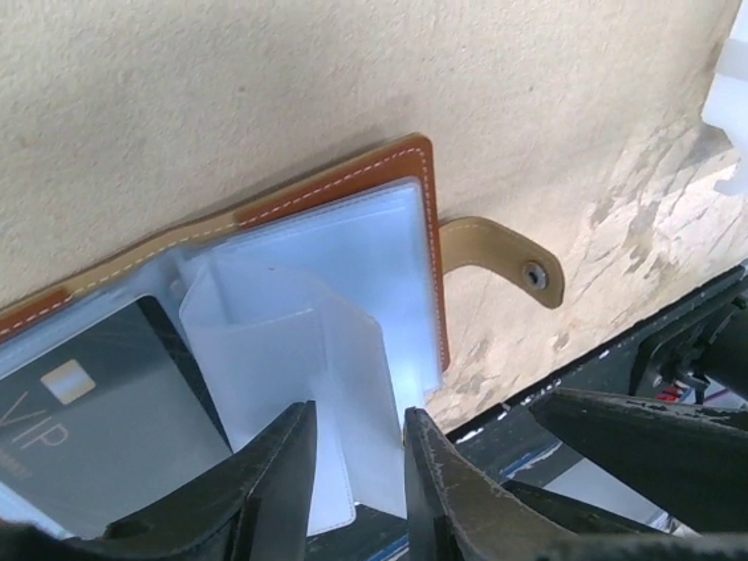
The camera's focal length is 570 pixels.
> Which edge of the dark VIP card at pixel (93, 430), right or left as the camera sees it, should a person grab to hold it at the end nearest the gripper?
A. left
B. right
B. right
> Drag the card holder at pixel (11, 350) horizontally toward the nearest side edge of the frame. Which of its sides is at the back, right or left?
A. right
B. left
A. right
